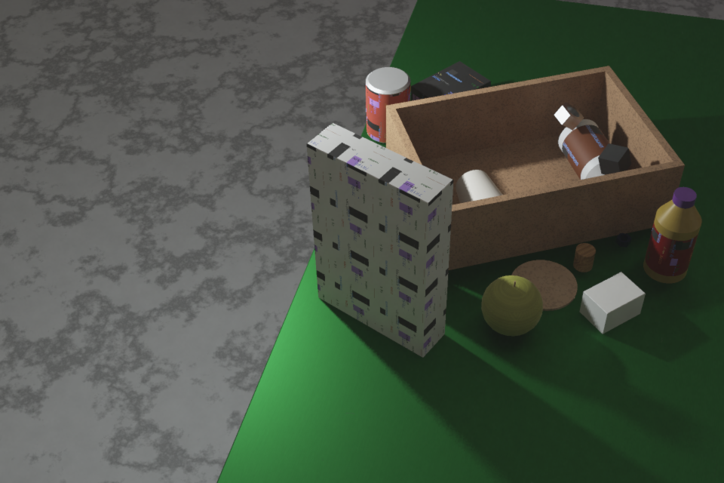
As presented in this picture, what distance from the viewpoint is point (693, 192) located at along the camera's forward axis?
4.536ft

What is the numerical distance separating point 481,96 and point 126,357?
1.350 meters

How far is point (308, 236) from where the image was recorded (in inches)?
112.52

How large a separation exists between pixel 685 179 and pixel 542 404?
52.5cm

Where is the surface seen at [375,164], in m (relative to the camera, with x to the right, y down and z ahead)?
(0.017, -0.094, 1.223)

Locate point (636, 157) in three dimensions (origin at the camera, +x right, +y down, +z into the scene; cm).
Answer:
(43.4, -13.3, 158.6)

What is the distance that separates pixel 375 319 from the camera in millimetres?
1394

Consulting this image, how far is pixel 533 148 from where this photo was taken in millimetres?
1681

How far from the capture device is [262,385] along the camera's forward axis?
1347 mm

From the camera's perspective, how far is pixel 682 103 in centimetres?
176.4

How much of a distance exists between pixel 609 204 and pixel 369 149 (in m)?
0.433

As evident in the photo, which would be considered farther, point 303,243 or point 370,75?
point 303,243

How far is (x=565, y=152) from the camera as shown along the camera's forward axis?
1.623 metres

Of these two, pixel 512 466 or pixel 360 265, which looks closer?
pixel 512 466

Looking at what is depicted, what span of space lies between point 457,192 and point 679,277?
351 millimetres

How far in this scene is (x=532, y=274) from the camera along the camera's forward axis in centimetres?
147.5

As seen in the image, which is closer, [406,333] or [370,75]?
[406,333]
